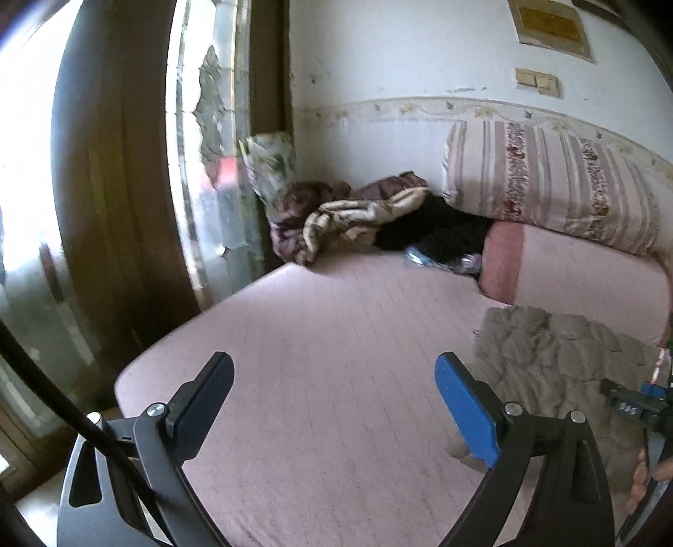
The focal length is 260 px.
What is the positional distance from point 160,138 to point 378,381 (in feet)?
2.783

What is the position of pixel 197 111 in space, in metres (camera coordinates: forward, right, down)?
(0.649, -0.472, -0.582)

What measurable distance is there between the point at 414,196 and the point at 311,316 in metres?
0.514

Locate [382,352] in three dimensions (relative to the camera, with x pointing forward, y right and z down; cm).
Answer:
(42.6, 7.8, 12.0)

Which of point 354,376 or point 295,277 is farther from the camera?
point 295,277

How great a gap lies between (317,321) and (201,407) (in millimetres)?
441

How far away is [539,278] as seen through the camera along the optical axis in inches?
20.91

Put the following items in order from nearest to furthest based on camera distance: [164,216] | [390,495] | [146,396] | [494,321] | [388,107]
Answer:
1. [390,495]
2. [146,396]
3. [494,321]
4. [164,216]
5. [388,107]

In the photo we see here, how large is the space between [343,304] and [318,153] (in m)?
0.827

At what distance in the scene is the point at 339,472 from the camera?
23.3 centimetres

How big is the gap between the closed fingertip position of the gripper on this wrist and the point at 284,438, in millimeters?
224

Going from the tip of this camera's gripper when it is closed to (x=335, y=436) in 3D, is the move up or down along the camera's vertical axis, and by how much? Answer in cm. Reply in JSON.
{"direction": "down", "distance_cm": 15.5}

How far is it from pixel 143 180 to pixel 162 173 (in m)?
0.064

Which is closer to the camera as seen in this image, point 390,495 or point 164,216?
point 390,495

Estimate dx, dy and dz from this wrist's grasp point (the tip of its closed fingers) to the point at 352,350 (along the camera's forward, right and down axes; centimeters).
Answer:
(30.2, 2.8, 8.2)

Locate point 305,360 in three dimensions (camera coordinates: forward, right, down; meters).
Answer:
(0.411, -0.050, 0.129)

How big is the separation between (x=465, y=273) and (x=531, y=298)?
0.215m

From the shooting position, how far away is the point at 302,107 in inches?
40.11

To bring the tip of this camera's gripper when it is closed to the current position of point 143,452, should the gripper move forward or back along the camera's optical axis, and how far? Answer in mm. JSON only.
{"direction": "back", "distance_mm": 87}

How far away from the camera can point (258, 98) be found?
33.14 inches

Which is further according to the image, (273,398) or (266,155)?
(266,155)

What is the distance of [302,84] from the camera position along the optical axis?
0.976 m

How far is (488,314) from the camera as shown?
1.390 ft

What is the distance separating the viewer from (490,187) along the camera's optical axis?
0.596m

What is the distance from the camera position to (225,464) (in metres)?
0.231

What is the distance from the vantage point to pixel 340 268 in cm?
72.3

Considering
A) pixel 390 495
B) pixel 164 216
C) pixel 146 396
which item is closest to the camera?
pixel 390 495
